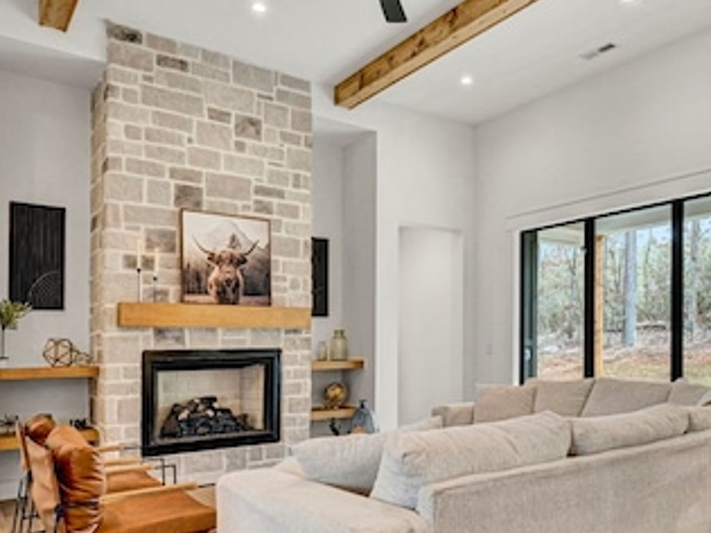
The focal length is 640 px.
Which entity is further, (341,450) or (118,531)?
(118,531)

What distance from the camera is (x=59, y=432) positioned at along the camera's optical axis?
2573mm

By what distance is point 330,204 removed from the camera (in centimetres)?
694

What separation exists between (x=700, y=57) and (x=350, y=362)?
13.1ft

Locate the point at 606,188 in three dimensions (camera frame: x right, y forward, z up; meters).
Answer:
(2.26, 5.64, 0.69)

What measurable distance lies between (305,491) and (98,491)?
0.91 metres

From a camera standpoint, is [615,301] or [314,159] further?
[314,159]

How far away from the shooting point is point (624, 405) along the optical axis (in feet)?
12.1

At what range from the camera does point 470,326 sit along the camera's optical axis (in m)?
7.00

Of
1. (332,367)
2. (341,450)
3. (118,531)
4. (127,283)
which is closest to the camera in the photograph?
(341,450)

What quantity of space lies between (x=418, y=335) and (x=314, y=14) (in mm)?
3836

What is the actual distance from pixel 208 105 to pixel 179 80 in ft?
0.88

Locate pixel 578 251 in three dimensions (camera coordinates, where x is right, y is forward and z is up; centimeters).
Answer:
(219, 610, 14)

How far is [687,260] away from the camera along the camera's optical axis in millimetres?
5023

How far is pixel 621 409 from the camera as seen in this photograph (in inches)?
144

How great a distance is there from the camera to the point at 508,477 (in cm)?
165

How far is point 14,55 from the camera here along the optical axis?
5.22 metres

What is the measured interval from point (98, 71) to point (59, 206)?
1.08m

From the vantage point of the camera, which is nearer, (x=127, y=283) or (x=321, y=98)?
(x=127, y=283)

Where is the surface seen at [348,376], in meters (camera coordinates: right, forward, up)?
(-0.04, 6.56, -1.14)

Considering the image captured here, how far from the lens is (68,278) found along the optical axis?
550 cm

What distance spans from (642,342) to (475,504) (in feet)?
14.4

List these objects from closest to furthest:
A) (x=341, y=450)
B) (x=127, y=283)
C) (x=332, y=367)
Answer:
(x=341, y=450), (x=127, y=283), (x=332, y=367)
